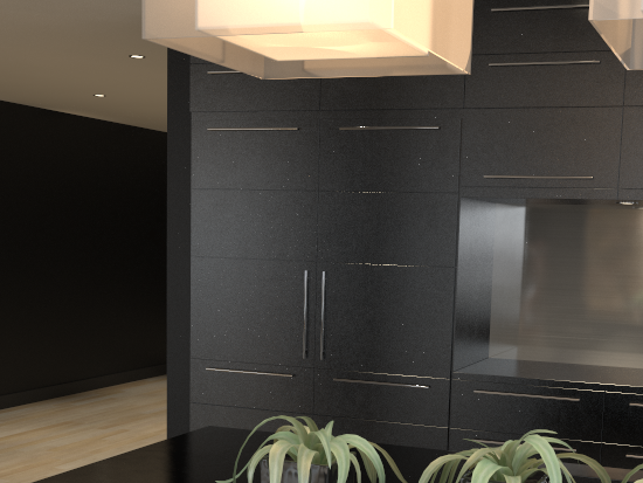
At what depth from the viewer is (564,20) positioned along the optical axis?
4644 millimetres

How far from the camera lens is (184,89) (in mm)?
5420

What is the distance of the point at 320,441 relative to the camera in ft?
6.74

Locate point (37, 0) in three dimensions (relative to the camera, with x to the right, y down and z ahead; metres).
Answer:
(-1.37, -1.15, 5.29)

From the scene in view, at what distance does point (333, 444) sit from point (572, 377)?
9.84ft

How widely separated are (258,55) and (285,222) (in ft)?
8.32

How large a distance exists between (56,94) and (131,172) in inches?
96.2

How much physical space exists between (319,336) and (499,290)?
1.03 metres

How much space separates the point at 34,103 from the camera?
966 cm

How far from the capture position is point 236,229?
528cm

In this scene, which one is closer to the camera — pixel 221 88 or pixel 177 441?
pixel 177 441

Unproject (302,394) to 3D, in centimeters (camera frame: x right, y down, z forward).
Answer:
(-10, 77, 514)

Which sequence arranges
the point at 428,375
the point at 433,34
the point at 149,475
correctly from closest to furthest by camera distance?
1. the point at 433,34
2. the point at 149,475
3. the point at 428,375

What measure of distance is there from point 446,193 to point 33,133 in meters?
5.99

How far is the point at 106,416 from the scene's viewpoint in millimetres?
9121

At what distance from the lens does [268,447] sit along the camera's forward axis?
2.01 metres

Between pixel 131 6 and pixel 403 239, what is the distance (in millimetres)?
1780

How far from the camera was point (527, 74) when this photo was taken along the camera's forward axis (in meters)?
4.71

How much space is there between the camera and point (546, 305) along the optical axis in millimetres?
5343

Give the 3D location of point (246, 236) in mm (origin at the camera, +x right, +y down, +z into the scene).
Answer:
(-377, -19, 5263)

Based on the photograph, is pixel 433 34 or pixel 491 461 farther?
pixel 433 34

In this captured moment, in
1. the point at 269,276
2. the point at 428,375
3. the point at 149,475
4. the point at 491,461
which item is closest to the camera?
the point at 491,461
